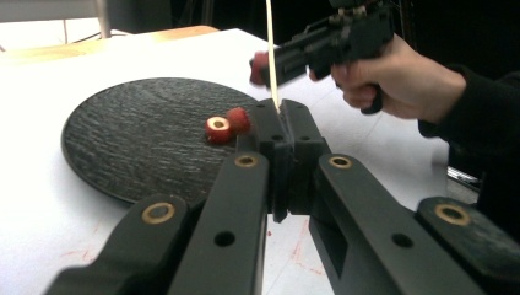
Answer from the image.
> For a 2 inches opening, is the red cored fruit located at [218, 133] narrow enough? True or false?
True.
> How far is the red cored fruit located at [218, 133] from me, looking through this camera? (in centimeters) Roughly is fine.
Around 27 centimeters.
